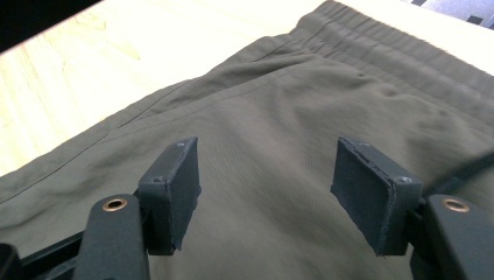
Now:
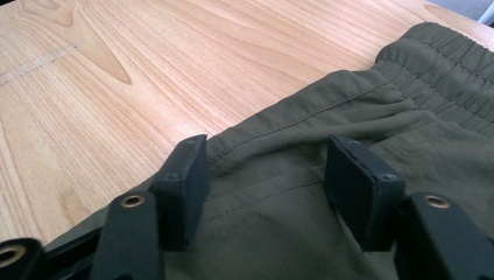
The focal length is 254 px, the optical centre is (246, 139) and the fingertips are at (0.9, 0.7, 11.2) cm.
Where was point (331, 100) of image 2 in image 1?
[257, 55]
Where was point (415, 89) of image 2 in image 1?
[312, 43]
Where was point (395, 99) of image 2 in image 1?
[296, 49]
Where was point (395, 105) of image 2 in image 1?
[296, 52]
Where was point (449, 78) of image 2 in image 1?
[334, 34]
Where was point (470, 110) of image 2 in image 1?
[346, 52]
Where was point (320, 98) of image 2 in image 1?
[250, 54]
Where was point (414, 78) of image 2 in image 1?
[312, 36]
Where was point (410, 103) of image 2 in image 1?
[307, 51]
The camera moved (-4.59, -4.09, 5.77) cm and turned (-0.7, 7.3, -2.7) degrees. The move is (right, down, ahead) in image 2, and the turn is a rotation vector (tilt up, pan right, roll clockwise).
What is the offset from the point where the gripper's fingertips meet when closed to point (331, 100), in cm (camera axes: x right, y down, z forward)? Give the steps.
In image 1: (257, 55)
Lens distortion: small
Corrected for the turn = (257, 55) rotated by (0.7, -7.3, 2.7) degrees = (229, 51)
Parallax in x = 229 − 331 = -102 px
Pixels from centre = 229 − 246 = -17 px
Depth = (focal length × move right − pixels from centre × move ahead) ÷ parallax = (254 × (-4.59) − (-17) × 5.77) ÷ (-102) = (-1165.86 − (-98.09)) ÷ (-102) = -1067.77 ÷ (-102) = 10.5 cm
Right of the camera = (x − centre x) × depth ÷ focal length = (331 − 246) × 10.5 ÷ 254 = 3.5 cm
Down from the camera = (y − centre y) × depth ÷ focal length = (100 − 139) × 10.5 ÷ 254 = -1.6 cm
Offset = (right, down, depth) − fingertips = (3.5, -1.6, 10.5) − (0.9, 0.7, 11.2) = (2.6, -2.3, -0.7) cm
Between the fingers? no
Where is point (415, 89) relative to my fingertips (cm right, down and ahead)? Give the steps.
In image 1: (312, 43)
Lens distortion: small
Corrected for the turn = (312, 43) rotated by (0.7, -7.3, 2.7) degrees = (283, 44)
Parallax in x = 283 − 415 = -132 px
Pixels from centre = 283 − 246 = 37 px
Depth = (focal length × move right − pixels from centre × move ahead) ÷ parallax = (254 × (-4.59) − 37 × 5.77) ÷ (-132) = (-1165.86 − 213.49) ÷ (-132) = -1379.35 ÷ (-132) = 10.4 cm
Right of the camera = (x − centre x) × depth ÷ focal length = (415 − 246) × 10.4 ÷ 254 = 6.9 cm
Down from the camera = (y − centre y) × depth ÷ focal length = (89 − 139) × 10.4 ÷ 254 = -2.0 cm
Offset = (right, down, depth) − fingertips = (6.9, -2.0, 10.4) − (0.9, 0.7, 11.2) = (6.0, -2.7, -0.8) cm
Between the fingers? no
